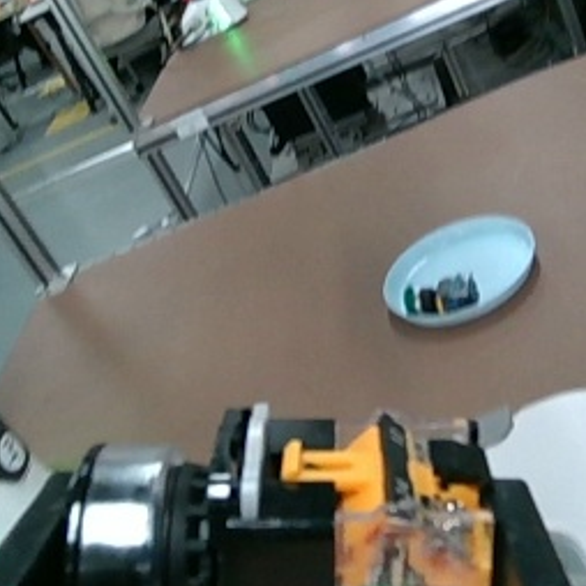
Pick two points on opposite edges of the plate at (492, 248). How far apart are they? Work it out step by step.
Real size ≈ 18.4 cm
Edges: (383, 298), (534, 247)
Size in the image = √((534 - 383)² + (298 - 247)²) = 159 px
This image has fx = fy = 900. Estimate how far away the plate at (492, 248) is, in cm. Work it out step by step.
Depth = focal length × real size / size in the image = 900 × 18.4 / 159 = 104.2 cm
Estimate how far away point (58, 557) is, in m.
0.135
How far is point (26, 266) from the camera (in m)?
1.531
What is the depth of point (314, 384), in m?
0.994
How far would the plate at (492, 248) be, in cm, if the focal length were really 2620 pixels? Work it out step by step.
Depth = focal length × real size / size in the image = 2620 × 18.4 / 159 = 303.2 cm
